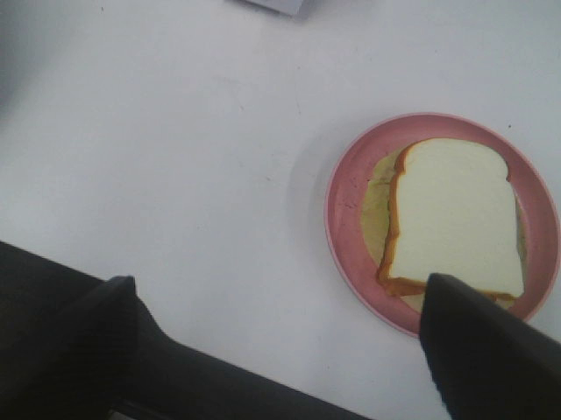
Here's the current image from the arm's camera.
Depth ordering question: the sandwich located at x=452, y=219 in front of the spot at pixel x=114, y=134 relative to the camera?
Yes
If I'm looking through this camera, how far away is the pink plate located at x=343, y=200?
I'd estimate 41.3 centimetres.
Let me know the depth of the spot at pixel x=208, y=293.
Somewhere near 38.5 centimetres.
